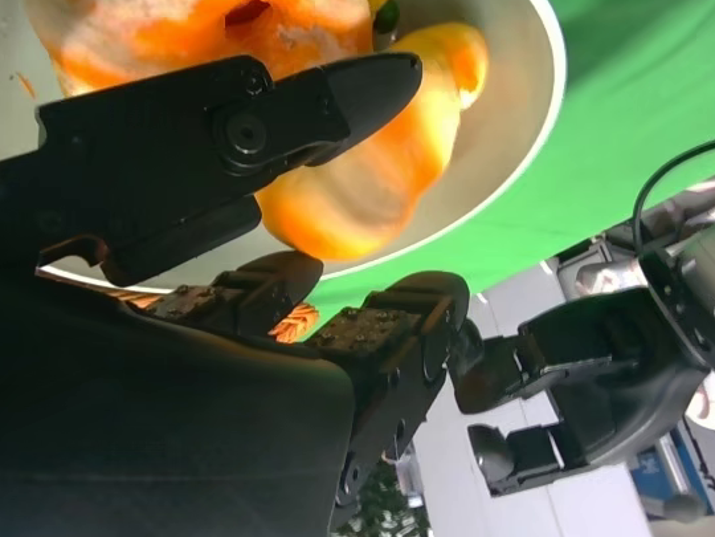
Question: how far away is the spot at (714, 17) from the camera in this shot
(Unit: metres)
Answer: 0.282 m.

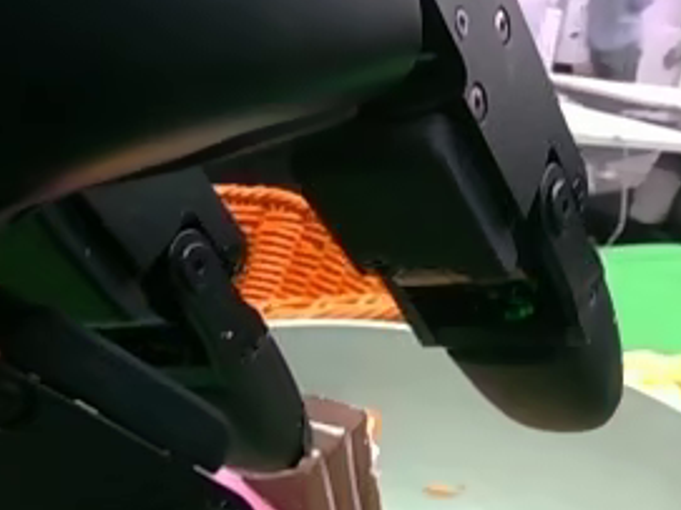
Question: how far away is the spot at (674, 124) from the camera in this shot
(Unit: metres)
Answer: 2.352 m.

